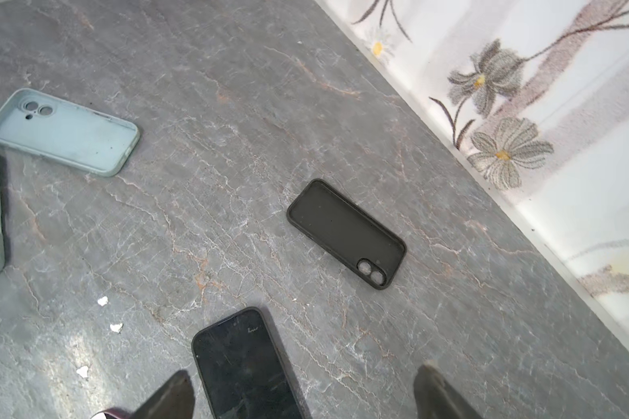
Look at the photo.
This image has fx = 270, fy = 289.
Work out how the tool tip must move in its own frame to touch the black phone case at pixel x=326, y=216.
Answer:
34 mm to the right; 55 mm down; 260 mm forward
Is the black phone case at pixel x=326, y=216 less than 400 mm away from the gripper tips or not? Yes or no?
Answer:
yes
